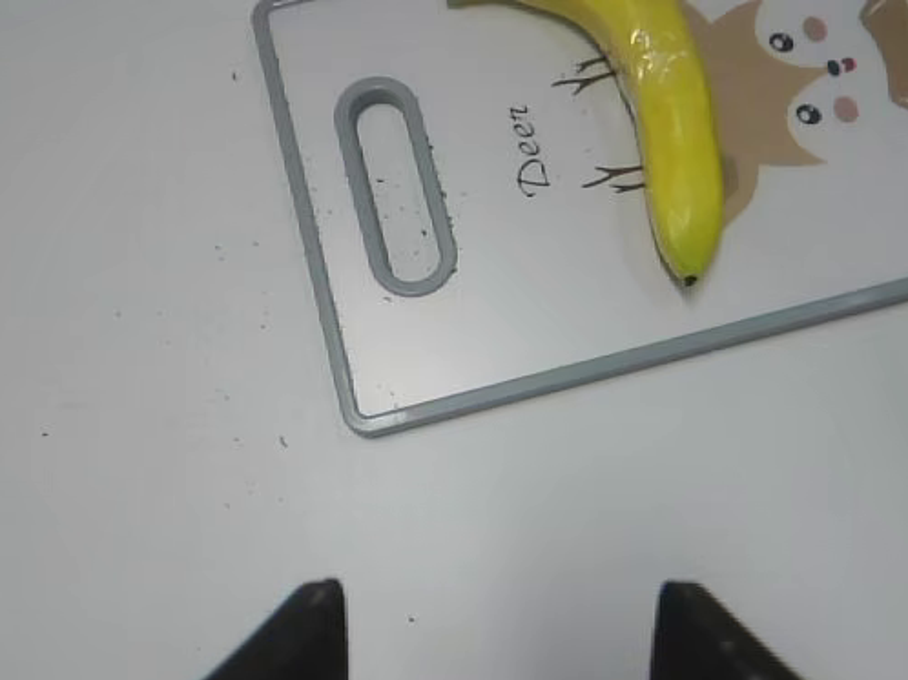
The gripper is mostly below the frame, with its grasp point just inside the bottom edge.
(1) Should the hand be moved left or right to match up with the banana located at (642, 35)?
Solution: right
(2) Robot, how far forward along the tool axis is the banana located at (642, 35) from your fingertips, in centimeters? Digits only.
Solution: 31.6
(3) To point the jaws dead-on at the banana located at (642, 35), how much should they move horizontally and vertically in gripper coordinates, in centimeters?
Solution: right 6.5, then up 8.5
